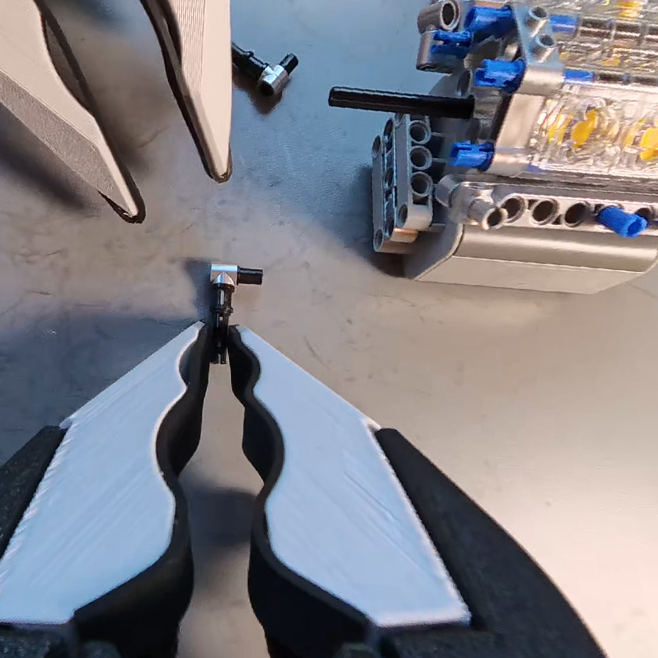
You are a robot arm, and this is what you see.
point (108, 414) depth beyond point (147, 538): 2.4 cm
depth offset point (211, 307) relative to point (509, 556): 7.7 cm
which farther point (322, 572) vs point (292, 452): point (292, 452)
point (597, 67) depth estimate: 13.3 cm
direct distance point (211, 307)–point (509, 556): 10.6 cm
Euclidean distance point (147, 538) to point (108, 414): 3.2 cm
